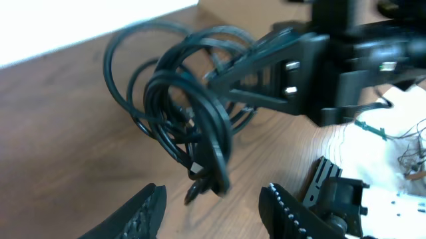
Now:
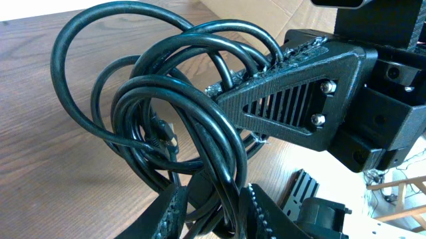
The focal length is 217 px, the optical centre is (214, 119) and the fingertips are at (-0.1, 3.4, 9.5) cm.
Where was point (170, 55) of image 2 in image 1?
[178, 55]
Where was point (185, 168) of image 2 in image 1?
[192, 138]
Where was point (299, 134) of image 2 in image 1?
[276, 102]
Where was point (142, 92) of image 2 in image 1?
[162, 82]
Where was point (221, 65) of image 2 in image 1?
[215, 57]
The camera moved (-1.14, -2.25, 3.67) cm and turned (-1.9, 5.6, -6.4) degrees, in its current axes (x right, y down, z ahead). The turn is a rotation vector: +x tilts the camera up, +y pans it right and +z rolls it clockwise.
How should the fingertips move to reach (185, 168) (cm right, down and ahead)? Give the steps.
Match in image 1: (192, 138)
Lens distortion: small
With the camera's turn undone = (192, 138) rotated by (1.9, -5.6, 6.4) degrees = (169, 127)
Parallax in y = 127 - 168 = -41 px
Pixels from centre = 127 - 119 = 8 px
Depth = (focal length * move down - pixels from centre * move ahead) / parallax = (217 * (-2.25) - 8 * 3.67) / (-41) = (-488.25 - 29.36) / (-41) = -517.61 / (-41) = 12.6 cm
Right of the camera = (x - centre x) * depth / focal length = (185 - 214) * 12.6 / 217 = -1.7 cm
Down from the camera = (y - centre y) * depth / focal length = (168 - 119) * 12.6 / 217 = 2.8 cm
From the fingertips = (right, down, depth) - fingertips = (-1.7, 2.8, 12.6) - (-0.1, 3.4, 9.5) = (-1.6, -0.6, 3.1) cm
Between the fingers? no
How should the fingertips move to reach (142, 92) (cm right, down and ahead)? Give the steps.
Match in image 1: (162, 82)
Lens distortion: small
With the camera's turn undone = (162, 82) rotated by (1.9, -5.6, 6.4) degrees = (144, 66)
Parallax in y = 66 - 92 = -26 px
Pixels from centre = 66 - 119 = -53 px
Depth = (focal length * move down - pixels from centre * move ahead) / parallax = (217 * (-2.25) - (-53) * 3.67) / (-26) = (-488.25 - (-194.51)) / (-26) = -293.74 / (-26) = 11.3 cm
Right of the camera = (x - centre x) * depth / focal length = (142 - 214) * 11.3 / 217 = -3.7 cm
Down from the camera = (y - centre y) * depth / focal length = (92 - 119) * 11.3 / 217 = -1.4 cm
From the fingertips = (right, down, depth) - fingertips = (-3.7, -1.4, 11.3) - (-0.1, 3.4, 9.5) = (-3.6, -4.8, 1.8) cm
Between the fingers? no
